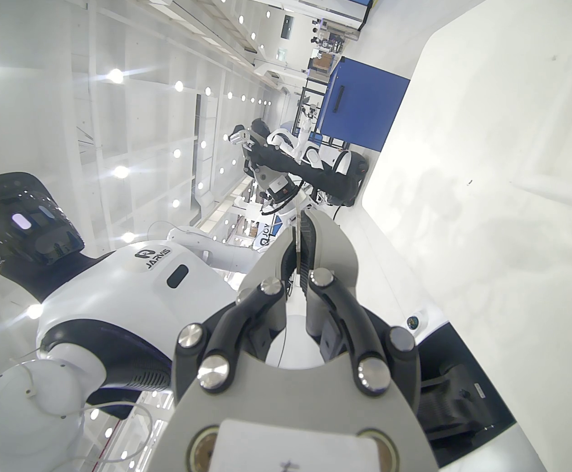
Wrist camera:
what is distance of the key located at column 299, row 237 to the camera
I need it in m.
Close to 0.115 m.

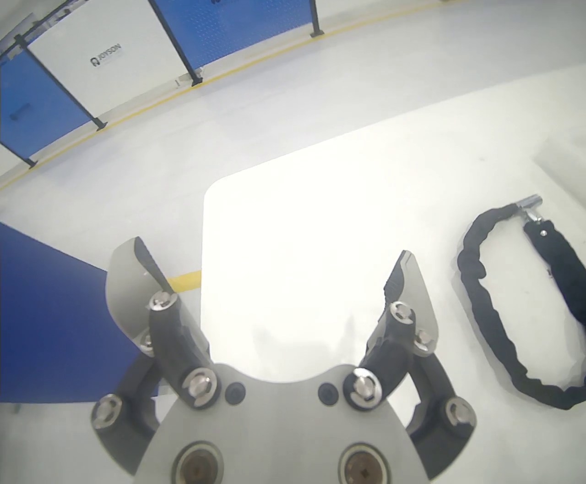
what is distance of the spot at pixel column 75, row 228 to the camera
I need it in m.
Close to 1.800 m.

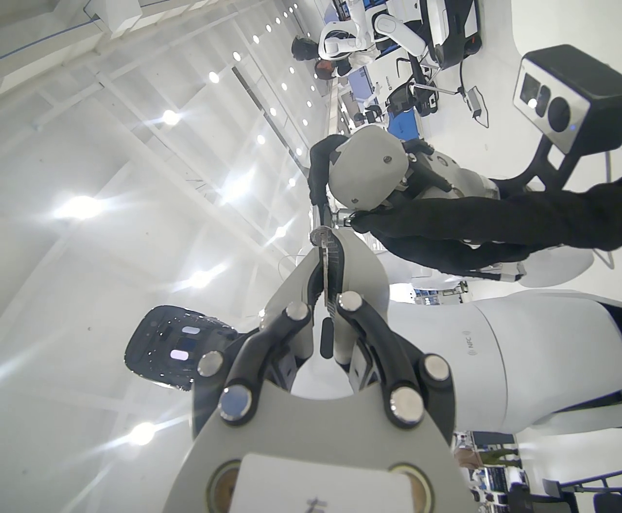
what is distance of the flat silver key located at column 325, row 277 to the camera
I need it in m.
Close to 0.115 m.

